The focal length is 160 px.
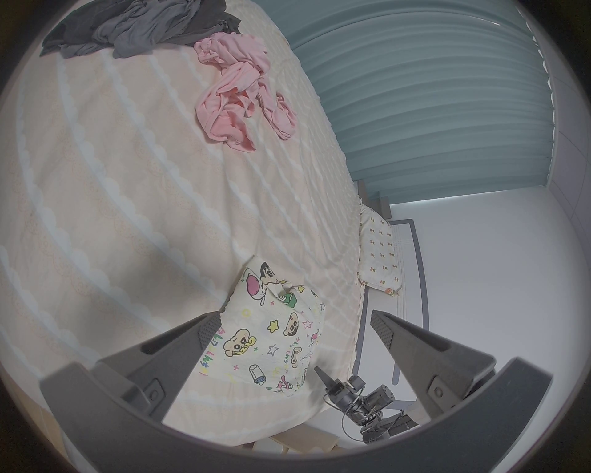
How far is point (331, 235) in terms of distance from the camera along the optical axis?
61.3 centimetres

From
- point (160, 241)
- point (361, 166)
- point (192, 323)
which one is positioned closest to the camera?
point (192, 323)

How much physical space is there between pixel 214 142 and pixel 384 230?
4.293 feet

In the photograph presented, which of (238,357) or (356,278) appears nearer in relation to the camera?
(238,357)

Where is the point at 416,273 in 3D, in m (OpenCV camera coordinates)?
(0.905, 0.278, 0.999)

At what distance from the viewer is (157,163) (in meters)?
0.151

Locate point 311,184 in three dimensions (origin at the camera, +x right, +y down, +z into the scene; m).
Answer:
(0.058, -0.174, 0.519)

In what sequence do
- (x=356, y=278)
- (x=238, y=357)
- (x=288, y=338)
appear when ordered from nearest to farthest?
(x=238, y=357) → (x=288, y=338) → (x=356, y=278)

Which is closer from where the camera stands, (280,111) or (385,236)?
(280,111)

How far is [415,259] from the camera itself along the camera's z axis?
1065 mm

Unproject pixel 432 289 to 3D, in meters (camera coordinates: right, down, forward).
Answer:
(0.969, 0.370, 0.871)

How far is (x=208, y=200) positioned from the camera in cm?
20.9

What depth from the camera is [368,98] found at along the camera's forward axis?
87.8 centimetres

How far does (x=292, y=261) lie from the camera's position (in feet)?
1.202

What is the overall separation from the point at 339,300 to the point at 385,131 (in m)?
1.303

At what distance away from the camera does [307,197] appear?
0.450 meters

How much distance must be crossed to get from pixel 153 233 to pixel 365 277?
3.334 feet

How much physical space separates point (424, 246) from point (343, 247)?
3.019 feet

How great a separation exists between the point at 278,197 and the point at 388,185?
62.37 inches

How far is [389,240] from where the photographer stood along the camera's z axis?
1.185 meters

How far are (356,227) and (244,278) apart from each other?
0.924 m

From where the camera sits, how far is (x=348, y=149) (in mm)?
1257

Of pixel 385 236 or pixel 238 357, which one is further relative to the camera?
pixel 385 236
